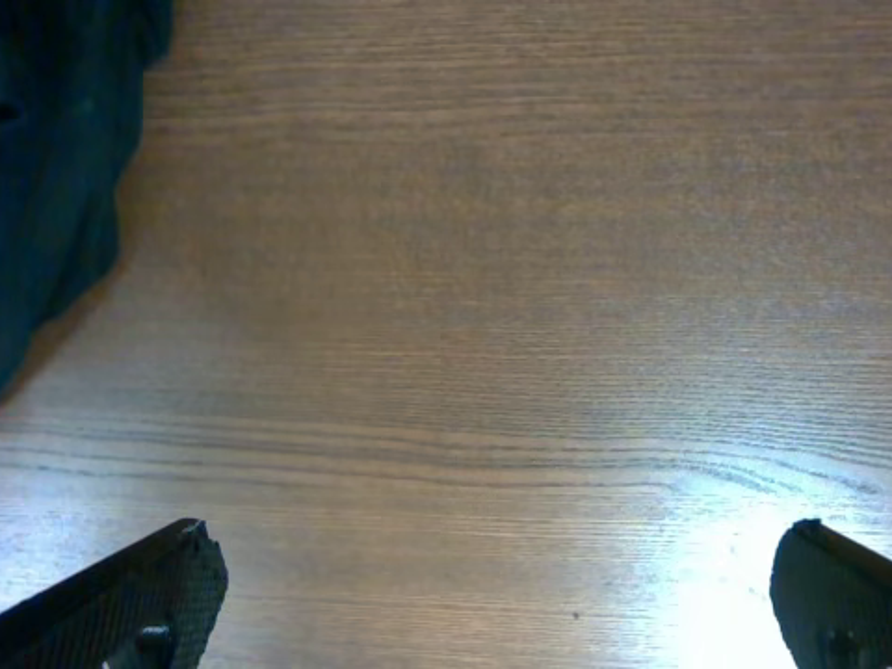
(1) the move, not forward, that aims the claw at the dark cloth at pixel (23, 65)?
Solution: left: 8.0 inches, then up: 2.7 inches
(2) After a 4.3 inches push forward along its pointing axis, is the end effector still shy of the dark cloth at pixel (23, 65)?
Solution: yep
